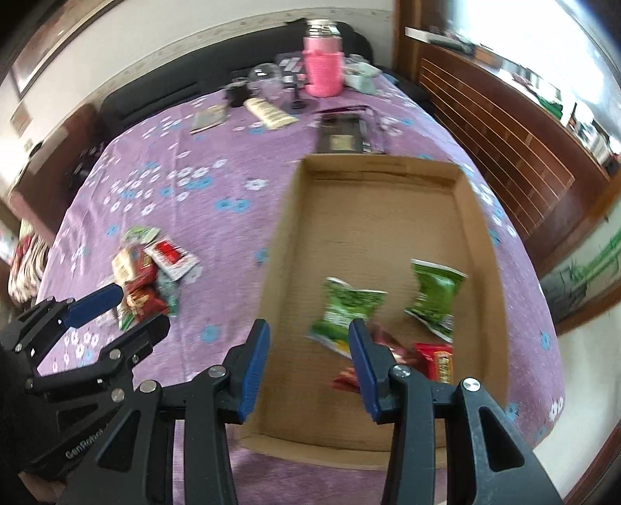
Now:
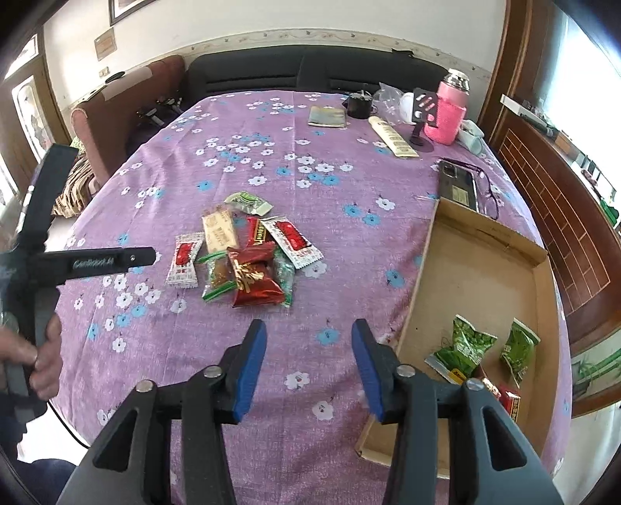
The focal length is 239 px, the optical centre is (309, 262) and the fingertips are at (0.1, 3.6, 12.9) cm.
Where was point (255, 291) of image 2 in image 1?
[147, 311]
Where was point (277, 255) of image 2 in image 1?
[159, 274]
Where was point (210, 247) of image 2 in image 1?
[119, 284]
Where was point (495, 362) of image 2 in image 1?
[407, 318]
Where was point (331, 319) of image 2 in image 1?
[210, 317]
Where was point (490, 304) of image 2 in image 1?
[390, 249]
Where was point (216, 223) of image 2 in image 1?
[120, 262]
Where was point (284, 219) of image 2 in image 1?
[164, 238]
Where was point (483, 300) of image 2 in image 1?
[379, 247]
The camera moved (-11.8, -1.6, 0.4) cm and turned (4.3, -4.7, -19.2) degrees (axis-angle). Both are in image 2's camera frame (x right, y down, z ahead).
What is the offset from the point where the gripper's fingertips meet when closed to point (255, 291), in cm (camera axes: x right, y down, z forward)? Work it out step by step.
In image 1: (147, 311)
Lens distortion: too large to triangulate
Depth by eye ≈ 21.8 cm
Right of the camera = (x - centre x) · depth / focal length = (255 - 309) · 21.8 / 239 = -4.9 cm
Down from the camera = (y - centre y) · depth / focal length = (291 - 262) · 21.8 / 239 = 2.6 cm
From the fingertips = (right, down, depth) - fingertips = (-4.9, 2.6, 21.8) - (0.1, 3.6, 12.9) = (-5.0, -1.0, 8.9) cm
Between the fingers? no
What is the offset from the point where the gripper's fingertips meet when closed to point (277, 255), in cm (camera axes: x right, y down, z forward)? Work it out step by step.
In image 1: (159, 274)
Lens distortion: too large to triangulate
Depth by eye ≈ 24.7 cm
Right of the camera = (x - centre x) · depth / focal length = (277 - 309) · 24.7 / 239 = -3.3 cm
Down from the camera = (y - centre y) · depth / focal length = (255 - 262) · 24.7 / 239 = -0.7 cm
From the fingertips = (right, down, depth) - fingertips = (-3.3, -0.7, 24.7) - (0.1, 3.6, 12.9) = (-3.4, -4.3, 11.8) cm
Between the fingers? no
